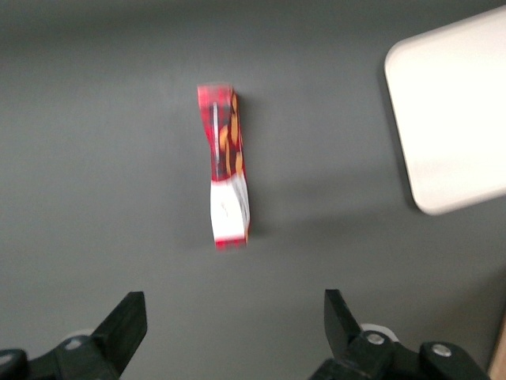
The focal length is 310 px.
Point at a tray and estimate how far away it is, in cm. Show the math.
Position in the image: (451, 118)
Edges: (444, 26), (444, 213)
Span in pixels = 213 - 26 = 187 px
Physical span ≈ 28.5 cm
Depth = focal length · physical span / span in pixels = 310 · 28.5 / 187 = 47.2 cm
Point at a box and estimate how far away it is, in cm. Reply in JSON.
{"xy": [227, 176], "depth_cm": 39.8}
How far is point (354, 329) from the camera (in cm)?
11.3
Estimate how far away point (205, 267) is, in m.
0.522
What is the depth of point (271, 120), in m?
0.476
